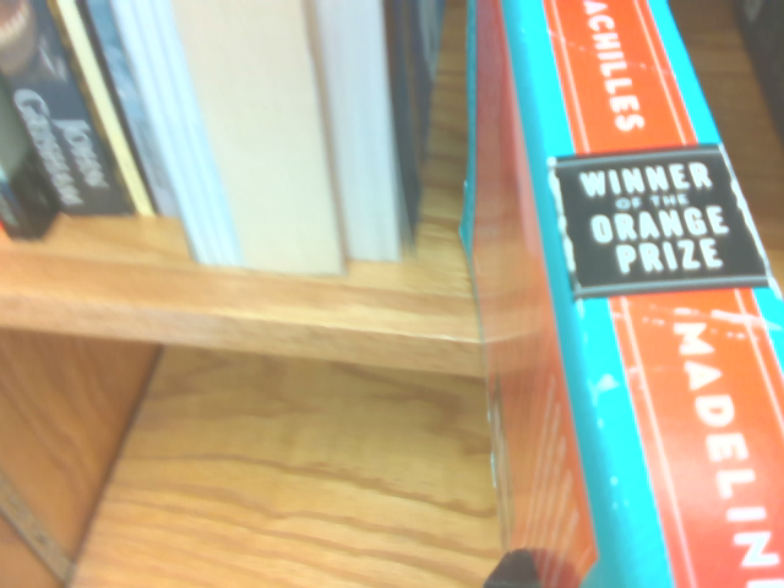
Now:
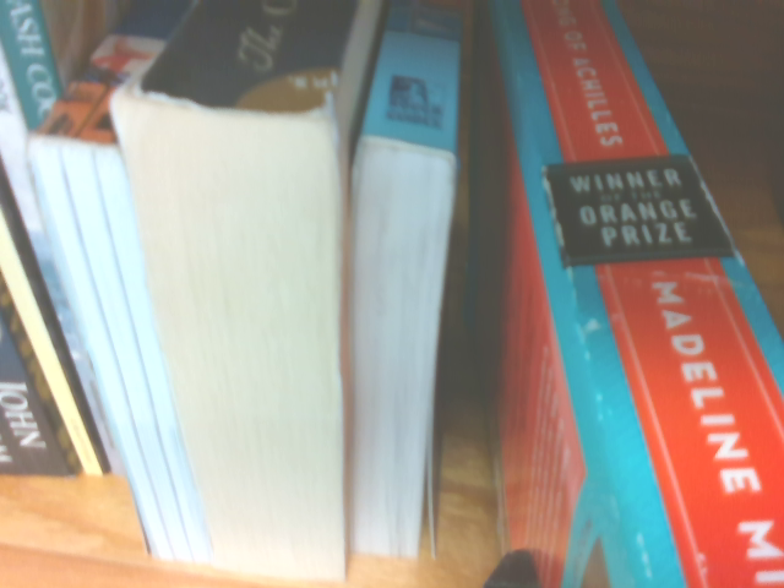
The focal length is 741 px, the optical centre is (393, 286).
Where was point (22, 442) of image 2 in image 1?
[88, 180]
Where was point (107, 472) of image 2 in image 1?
[155, 211]
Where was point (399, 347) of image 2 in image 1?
[360, 42]
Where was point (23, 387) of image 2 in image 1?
[84, 125]
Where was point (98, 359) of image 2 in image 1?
[137, 59]
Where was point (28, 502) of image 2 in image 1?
[98, 233]
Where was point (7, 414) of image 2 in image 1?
[73, 152]
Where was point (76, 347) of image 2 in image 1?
[122, 86]
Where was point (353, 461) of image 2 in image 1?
[338, 160]
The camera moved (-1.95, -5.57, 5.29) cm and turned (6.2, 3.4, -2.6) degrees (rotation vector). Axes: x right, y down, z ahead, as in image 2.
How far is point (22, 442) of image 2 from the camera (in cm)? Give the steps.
Same point in image 1: (88, 180)
Lens distortion: small
Without the rotation = (88, 180) rotated by (-6.2, -3.4, 2.6) degrees = (42, 244)
Parallax in y = 244 - 442 = -198 px
Pixels from centre = 244 - 286 = -42 px
Depth = (focal length · move down - pixels from centre · move ahead) / parallax = (741 · (-5.57) - (-42) · 5.29) / (-198) = (-4127.37 - (-222.18)) / (-198) = -3905.19 / (-198) = 19.7 cm
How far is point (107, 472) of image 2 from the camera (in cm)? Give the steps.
Same point in image 1: (155, 211)
Lens distortion: small
Without the rotation = (155, 211) rotated by (-6.2, -3.4, 2.6) degrees = (109, 279)
Parallax in y = 279 - 472 = -193 px
Pixels from centre = 279 - 286 = -7 px
Depth = (focal length · move down - pixels from centre · move ahead) / parallax = (741 · (-5.57) - (-7) · 5.29) / (-193) = (-4127.37 - (-37.03)) / (-193) = -4090.34 / (-193) = 21.2 cm
